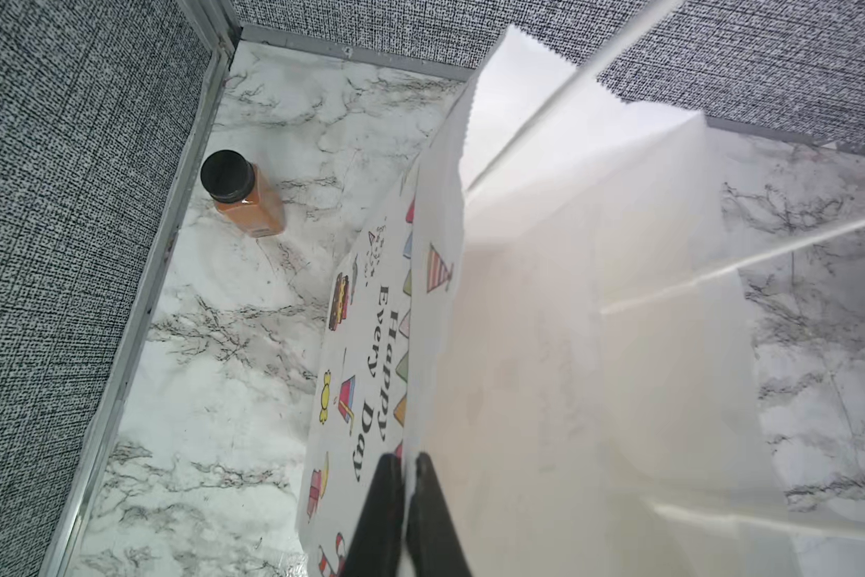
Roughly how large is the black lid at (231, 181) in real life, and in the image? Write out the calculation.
True size ≈ 4.7 cm
Edge pixels: (207, 157), (246, 196)
Size in the image = √((246 − 207)² + (196 − 157)²) = 55 px
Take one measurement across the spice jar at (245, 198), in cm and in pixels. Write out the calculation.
True size ≈ 10.1 cm
Edge pixels: (211, 154), (272, 234)
Size in the image = √((272 − 211)² + (234 − 154)²) = 101 px
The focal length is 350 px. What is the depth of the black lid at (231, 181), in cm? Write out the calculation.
Distance from the camera = focal length × true size / size in the image = 350 × 4.7 / 55 = 29.9 cm
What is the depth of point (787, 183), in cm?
43.0
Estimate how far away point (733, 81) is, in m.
0.417
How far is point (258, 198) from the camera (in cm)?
32.8
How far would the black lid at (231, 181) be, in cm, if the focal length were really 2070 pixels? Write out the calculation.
Distance from the camera = focal length × true size / size in the image = 2070 × 4.7 / 55 = 176.9 cm
